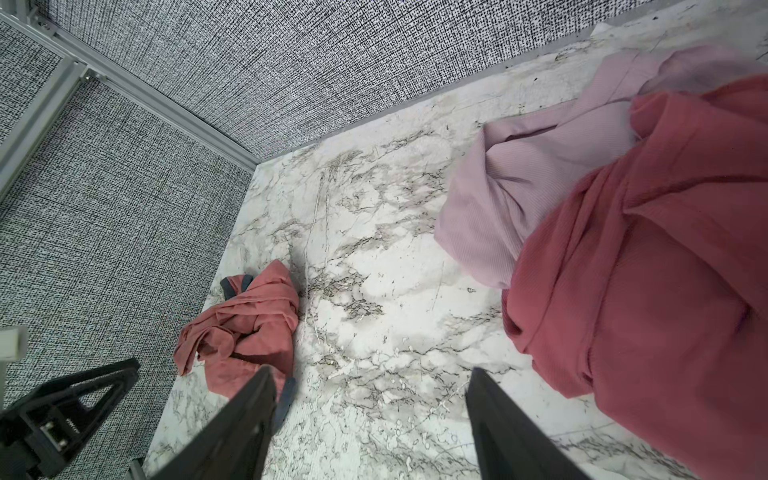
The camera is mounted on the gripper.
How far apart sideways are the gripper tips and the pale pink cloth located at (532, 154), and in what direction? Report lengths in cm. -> Close to 14.6 cm right.
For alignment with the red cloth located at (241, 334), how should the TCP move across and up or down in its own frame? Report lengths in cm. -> Move 20.8 cm left and 24.3 cm down.
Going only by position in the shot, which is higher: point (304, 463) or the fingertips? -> In the shot, the fingertips appear higher than point (304, 463).
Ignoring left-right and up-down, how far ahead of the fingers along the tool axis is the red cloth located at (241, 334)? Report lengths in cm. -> Close to 25.4 cm.
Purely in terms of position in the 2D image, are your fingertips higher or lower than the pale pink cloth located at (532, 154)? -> The fingertips are lower in the 2D image.
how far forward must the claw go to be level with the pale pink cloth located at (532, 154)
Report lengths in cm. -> Close to 18.2 cm.
